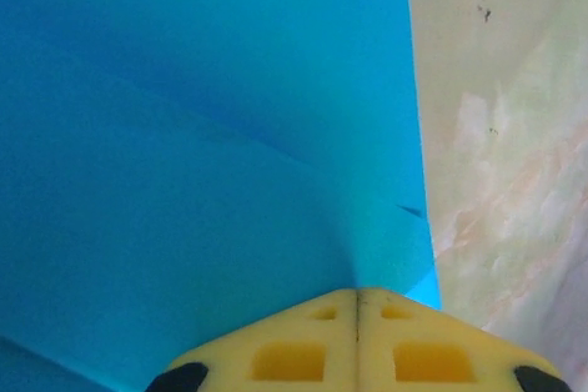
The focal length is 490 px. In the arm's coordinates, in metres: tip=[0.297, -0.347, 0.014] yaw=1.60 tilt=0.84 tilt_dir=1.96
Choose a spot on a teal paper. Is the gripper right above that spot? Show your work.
Teal paper: at (186, 147)
Where the gripper would land: (357, 282)
Offset right in the image ≈ -0.033 m
Offset up in the image ≈ 0.033 m
Image right, in the arm's axes = (cos(yaw), sin(yaw)) = (cos(1.60), sin(1.60)) = (-0.029, 1.000)
Image up, in the arm's axes = (-sin(yaw), cos(yaw)) = (-1.000, -0.029)
Move = offset right · image right + offset up · image up = -0.033 · (-0.029, 1.000) + 0.033 · (-1.000, -0.029) = (-0.032, -0.034) m
New position = tip + move = (0.297, -0.347) + (-0.032, -0.034) = (0.265, -0.381) m
Length of the move = √((-0.032)² + (-0.034)²) = 0.047 m
Lined up (within 0.02 m)? 0.047 ≥ 0.02, so no
